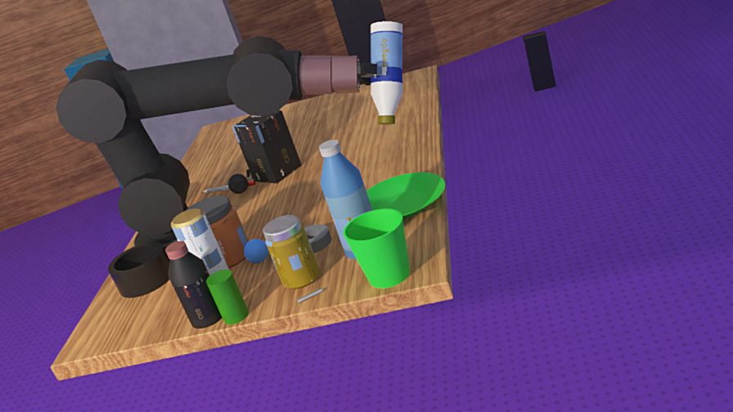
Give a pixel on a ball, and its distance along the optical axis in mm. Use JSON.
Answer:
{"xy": [238, 183], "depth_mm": 1572}

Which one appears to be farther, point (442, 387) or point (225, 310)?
point (442, 387)

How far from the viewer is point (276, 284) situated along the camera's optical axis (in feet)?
4.05

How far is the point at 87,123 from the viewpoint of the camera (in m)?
1.31

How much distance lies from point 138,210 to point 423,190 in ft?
1.61

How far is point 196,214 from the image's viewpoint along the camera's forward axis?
121.8 cm

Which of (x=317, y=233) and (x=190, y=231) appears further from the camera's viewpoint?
(x=317, y=233)

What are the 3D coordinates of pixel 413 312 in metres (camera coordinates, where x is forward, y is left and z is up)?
(2.468, -0.145, -0.328)

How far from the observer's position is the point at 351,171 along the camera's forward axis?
1.18 metres

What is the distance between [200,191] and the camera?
1668 mm

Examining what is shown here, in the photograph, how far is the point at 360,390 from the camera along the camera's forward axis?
2.22m

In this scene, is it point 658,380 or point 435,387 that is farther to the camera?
point 435,387

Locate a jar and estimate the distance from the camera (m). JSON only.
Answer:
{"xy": [291, 252], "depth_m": 1.171}

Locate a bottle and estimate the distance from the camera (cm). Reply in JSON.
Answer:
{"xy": [342, 190], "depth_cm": 117.6}

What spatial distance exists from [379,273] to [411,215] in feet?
0.66

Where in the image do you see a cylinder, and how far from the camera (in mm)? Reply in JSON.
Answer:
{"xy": [227, 297], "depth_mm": 1151}

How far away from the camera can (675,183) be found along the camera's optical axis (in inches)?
105.57

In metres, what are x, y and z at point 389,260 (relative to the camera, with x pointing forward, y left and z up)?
(1.109, -0.032, -0.075)

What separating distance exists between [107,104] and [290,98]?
0.30 meters

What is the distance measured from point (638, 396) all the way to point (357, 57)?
3.632 ft

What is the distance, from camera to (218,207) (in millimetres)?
1306
